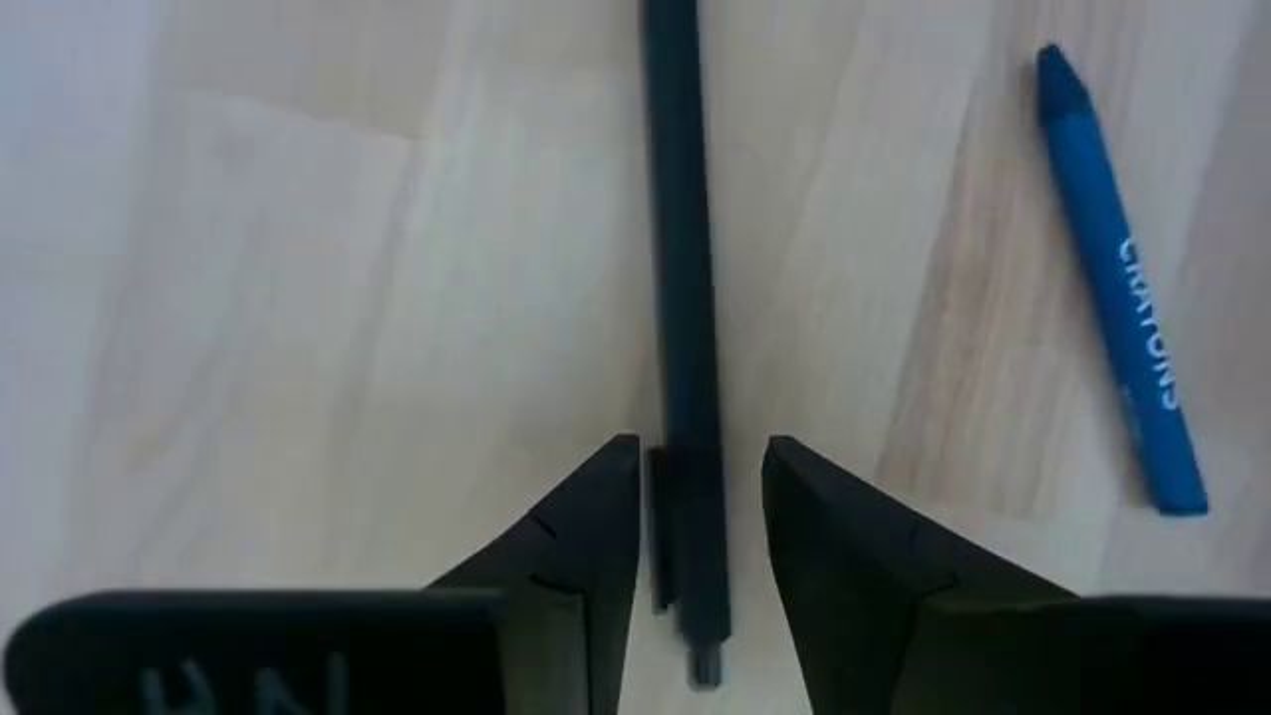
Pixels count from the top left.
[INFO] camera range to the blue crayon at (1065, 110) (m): 0.112
